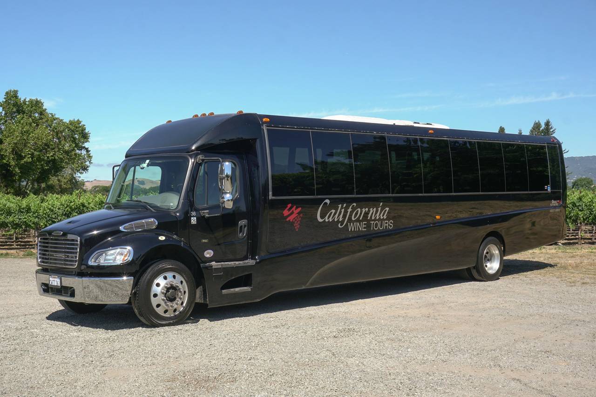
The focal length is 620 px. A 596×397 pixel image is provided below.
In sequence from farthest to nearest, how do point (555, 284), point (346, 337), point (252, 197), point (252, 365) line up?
point (555, 284), point (252, 197), point (346, 337), point (252, 365)

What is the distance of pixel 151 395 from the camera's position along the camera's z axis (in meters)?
5.79

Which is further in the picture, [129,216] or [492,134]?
[492,134]

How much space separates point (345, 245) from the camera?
11180 mm

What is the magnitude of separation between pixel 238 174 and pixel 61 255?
9.63 ft

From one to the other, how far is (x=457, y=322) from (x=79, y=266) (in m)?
5.58

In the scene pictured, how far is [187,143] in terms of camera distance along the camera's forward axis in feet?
31.8

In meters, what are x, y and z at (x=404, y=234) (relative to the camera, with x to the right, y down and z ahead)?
(2.10, 0.71, 12.21)

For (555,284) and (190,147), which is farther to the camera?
(555,284)

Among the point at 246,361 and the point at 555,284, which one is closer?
the point at 246,361

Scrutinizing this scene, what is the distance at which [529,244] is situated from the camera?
1503cm

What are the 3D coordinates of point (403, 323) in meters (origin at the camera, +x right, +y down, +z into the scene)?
(1.58, 1.87, 9.27)

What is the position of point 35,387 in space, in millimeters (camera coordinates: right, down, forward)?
(-2574, 1855, 6070)

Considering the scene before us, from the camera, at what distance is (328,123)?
11.4 meters

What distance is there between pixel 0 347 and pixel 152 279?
6.84 feet

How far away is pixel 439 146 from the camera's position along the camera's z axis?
13.3 m

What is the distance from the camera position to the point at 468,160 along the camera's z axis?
45.2ft

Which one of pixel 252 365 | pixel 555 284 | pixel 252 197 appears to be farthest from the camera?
pixel 555 284

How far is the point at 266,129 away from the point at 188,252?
248 cm

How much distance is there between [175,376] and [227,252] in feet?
11.4

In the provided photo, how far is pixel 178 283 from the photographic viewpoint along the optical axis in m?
9.05

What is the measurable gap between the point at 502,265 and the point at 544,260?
170 inches

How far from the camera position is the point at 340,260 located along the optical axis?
1109 cm
